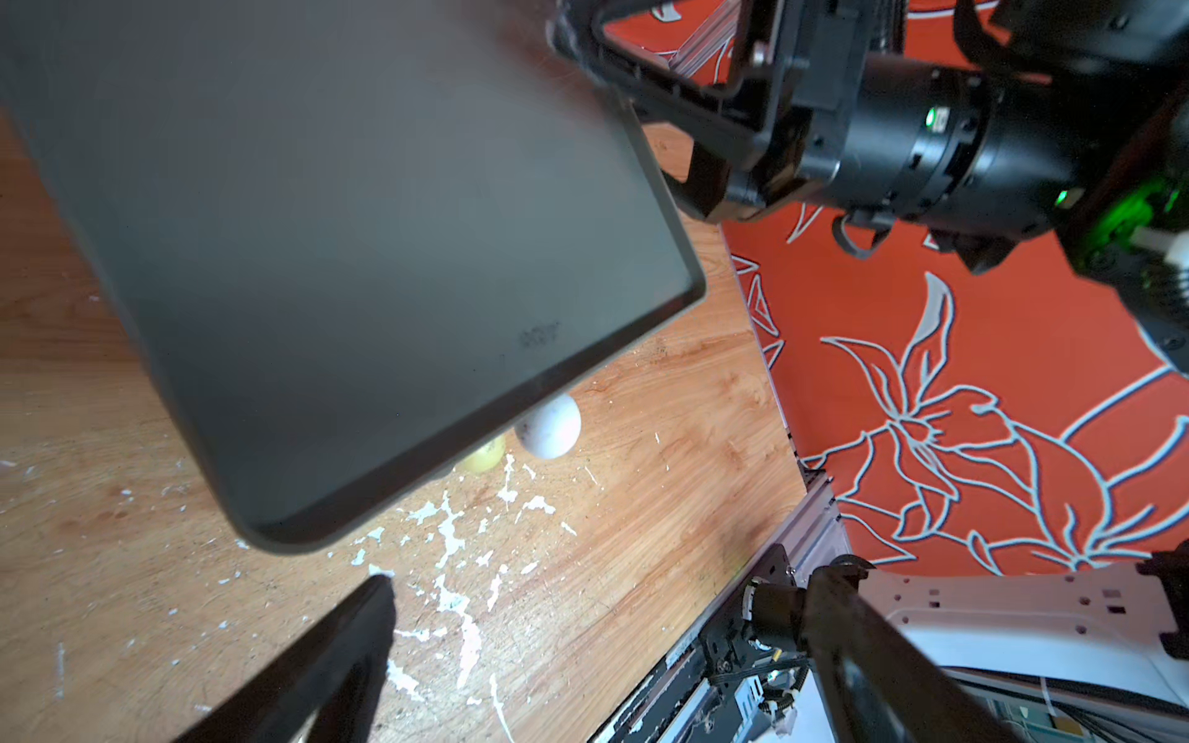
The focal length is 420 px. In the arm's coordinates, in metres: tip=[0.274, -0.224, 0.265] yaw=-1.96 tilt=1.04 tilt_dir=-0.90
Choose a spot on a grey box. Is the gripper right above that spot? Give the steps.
Grey box: at (322, 225)
Spot straight below the gripper: (356, 559)
Offset right in the picture ≈ -0.068 m
Offset up in the picture ≈ 0.084 m
Picture right, in the arm's axes = (cos(yaw), sin(yaw)) = (cos(-1.96), sin(-1.96)) = (-0.379, -0.925)
Picture up, in the arm's axes = (-sin(yaw), cos(yaw)) = (0.925, -0.379)
Move = offset right · picture right + offset up · picture up = -0.068 · (-0.379, -0.925) + 0.084 · (0.925, -0.379) = (0.103, 0.031) m
Target = tip + move = (0.274, -0.224) + (0.103, 0.031) = (0.377, -0.193) m
Length of the move = √(0.103² + 0.031²) = 0.108 m
Lined up (within 0.02 m)? 0.108 ≥ 0.02, so no
